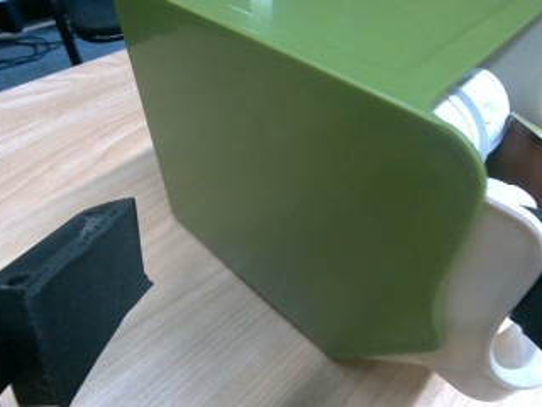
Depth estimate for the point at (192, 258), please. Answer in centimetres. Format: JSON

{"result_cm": 20.0}

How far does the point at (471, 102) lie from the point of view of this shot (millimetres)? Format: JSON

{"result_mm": 152}

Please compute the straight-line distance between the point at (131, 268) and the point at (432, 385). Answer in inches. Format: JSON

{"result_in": 5.6}

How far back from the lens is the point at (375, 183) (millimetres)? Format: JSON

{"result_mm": 88}

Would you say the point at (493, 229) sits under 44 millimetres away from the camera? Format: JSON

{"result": false}

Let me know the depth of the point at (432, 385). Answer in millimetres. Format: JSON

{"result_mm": 158}

